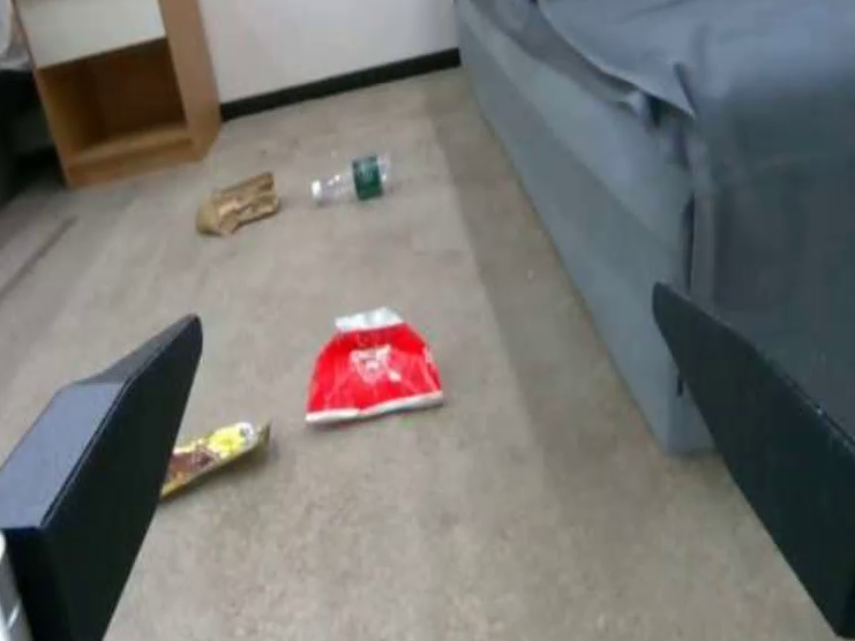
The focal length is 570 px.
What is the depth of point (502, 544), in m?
0.528
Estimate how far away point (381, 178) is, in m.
1.199
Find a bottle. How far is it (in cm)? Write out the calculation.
Position in the image: (367, 179)
Edge pixels: (312, 184), (390, 175)
Size in pixels = sqrt((390 - 312)**2 + (184 - 175)**2) = 79 px
Real size ~ 16.6 cm
Depth = focal length * real size / size in pixels = 570 * 16.6 / 79 = 119.8 cm
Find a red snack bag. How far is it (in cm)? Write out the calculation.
Position in the image: (374, 369)
Edge pixels: (313, 373), (430, 353)
Size in pixels = sqrt((430 - 313)**2 + (373 - 353)**2) = 119 px
Real size ~ 14.8 cm
Depth = focal length * real size / size in pixels = 570 * 14.8 / 119 = 70.9 cm
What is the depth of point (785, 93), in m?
0.392
